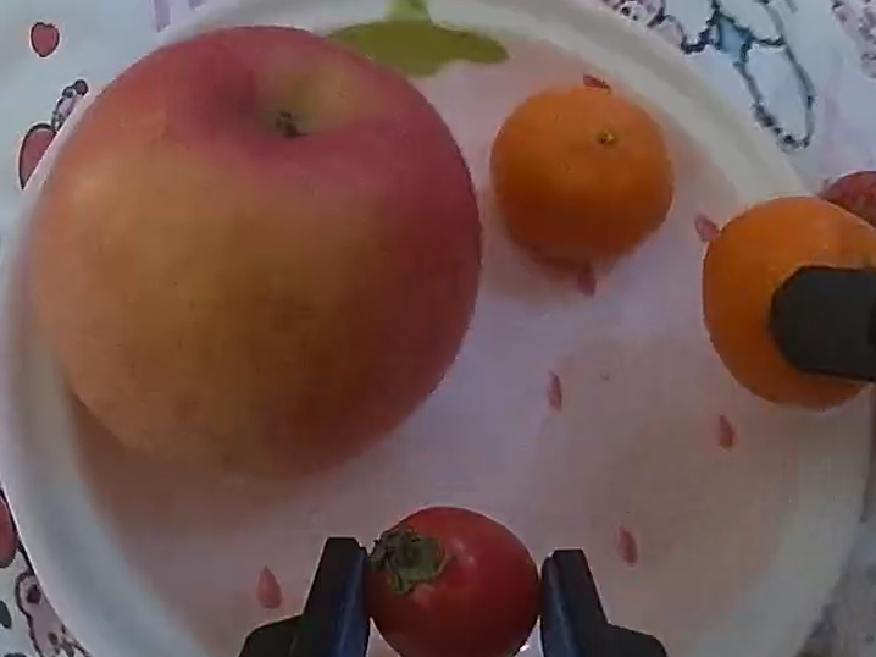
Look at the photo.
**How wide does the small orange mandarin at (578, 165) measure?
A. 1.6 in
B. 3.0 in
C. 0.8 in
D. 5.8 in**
A. 1.6 in

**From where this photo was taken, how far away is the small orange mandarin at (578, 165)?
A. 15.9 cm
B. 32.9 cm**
A. 15.9 cm

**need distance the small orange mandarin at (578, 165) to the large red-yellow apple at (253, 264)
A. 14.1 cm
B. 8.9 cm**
B. 8.9 cm

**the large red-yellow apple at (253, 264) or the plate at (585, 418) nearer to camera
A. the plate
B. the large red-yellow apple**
B. the large red-yellow apple

